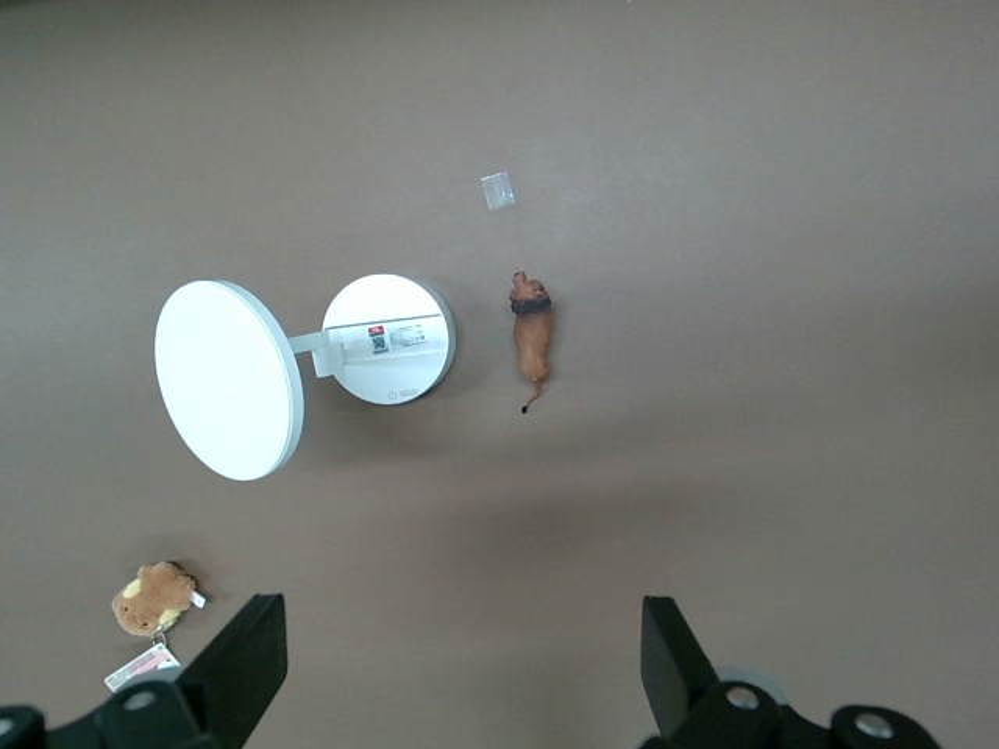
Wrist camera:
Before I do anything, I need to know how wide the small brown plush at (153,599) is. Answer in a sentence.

The small brown plush at (153,599) is approximately 0.08 m in width.

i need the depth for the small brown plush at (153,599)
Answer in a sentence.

The camera sees the small brown plush at (153,599) at a depth of 0.61 m.

